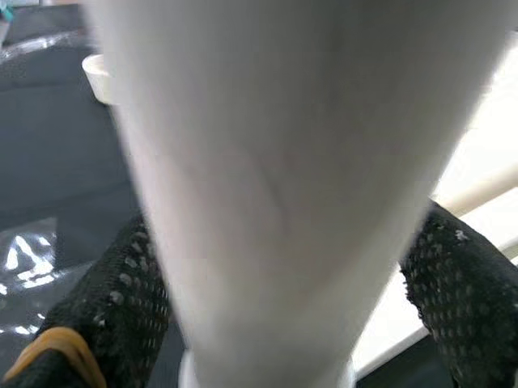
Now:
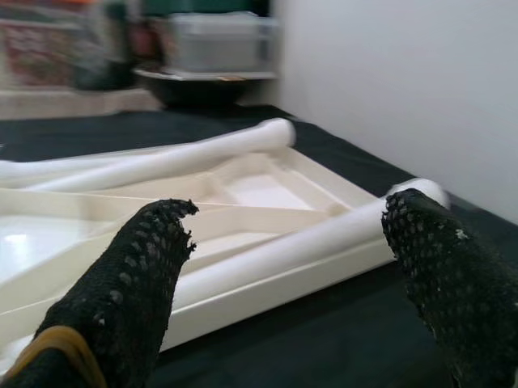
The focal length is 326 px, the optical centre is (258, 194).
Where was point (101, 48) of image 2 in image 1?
out of view
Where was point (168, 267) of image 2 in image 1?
on the gripper
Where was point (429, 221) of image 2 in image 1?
on the gripper
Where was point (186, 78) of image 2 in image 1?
out of view
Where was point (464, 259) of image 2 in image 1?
on the gripper
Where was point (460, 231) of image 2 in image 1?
on the gripper
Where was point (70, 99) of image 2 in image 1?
out of view
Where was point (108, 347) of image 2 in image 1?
on the gripper
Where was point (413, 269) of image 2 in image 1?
on the gripper
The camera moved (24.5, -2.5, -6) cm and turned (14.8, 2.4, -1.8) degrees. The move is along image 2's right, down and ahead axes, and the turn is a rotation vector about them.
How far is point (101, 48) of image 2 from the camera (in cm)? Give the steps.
Same point in image 1: out of view, so can't triangulate
Estimated depth ≈ 99.2 cm
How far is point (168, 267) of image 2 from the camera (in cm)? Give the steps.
Same point in image 1: it moves with the camera, so can't triangulate
Estimated depth ≈ 8.0 cm
